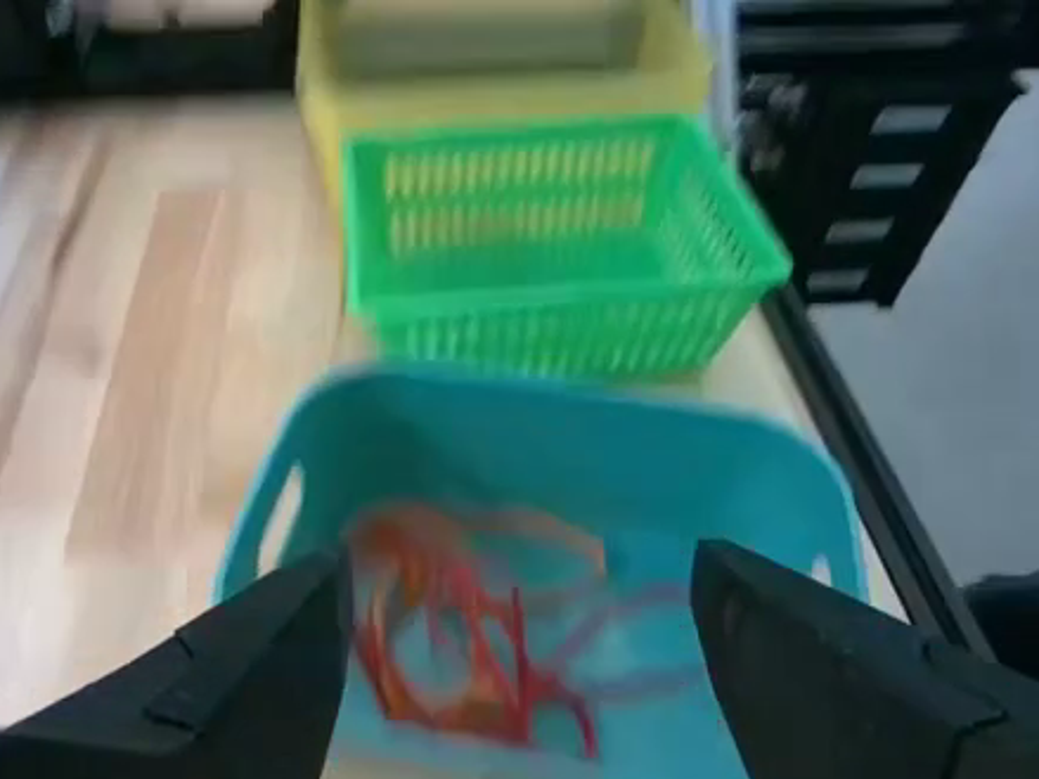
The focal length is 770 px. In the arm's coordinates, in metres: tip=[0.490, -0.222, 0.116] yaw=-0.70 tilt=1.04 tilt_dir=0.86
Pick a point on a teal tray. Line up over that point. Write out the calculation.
Teal tray: at (784, 484)
Where the gripper would land: (489, 775)
Gap right in the image ~ 0.083 m
Gap up in the image ~ 0.071 m
Image right, in the arm's axes = (cos(yaw), sin(yaw)) = (cos(-0.70), sin(-0.70)) = (0.765, -0.644)
Image up, in the arm's axes = (-sin(yaw), cos(yaw)) = (0.644, 0.765)
Move = gap right * image right + gap up * image up = 0.083 * (0.765, -0.644) + 0.071 * (0.644, 0.765) = (0.109, 0.001) m
Target = tip + move = (0.490, -0.222) + (0.109, 0.001) = (0.599, -0.221) m
Distance to move = sqrt(0.109**2 + 0.001**2) = 0.109 m
Lined up to begin with (within 0.02 m)? 0.109 >= 0.02, so no
